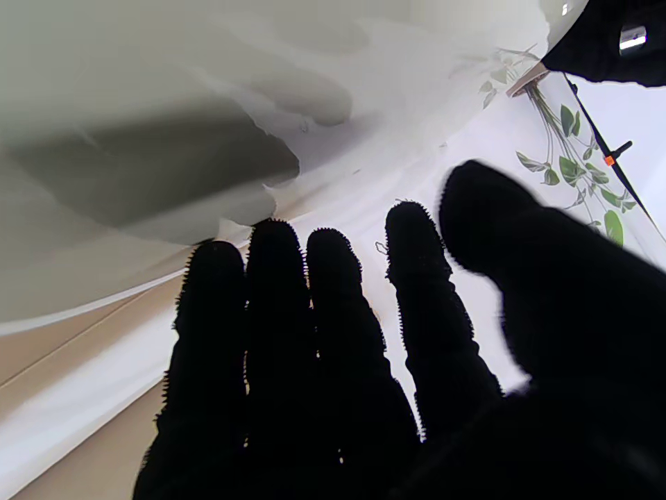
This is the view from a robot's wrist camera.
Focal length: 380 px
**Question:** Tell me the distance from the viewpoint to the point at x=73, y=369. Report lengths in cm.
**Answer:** 37.6cm

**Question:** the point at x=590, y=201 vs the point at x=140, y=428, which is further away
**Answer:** the point at x=590, y=201

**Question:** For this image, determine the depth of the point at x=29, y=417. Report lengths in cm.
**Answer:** 35.2cm

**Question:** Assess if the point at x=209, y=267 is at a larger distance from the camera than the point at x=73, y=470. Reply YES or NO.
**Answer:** NO

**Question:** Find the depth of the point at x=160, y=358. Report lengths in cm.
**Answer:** 41.1cm

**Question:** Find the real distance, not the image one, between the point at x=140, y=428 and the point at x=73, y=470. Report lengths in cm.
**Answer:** 5.9cm

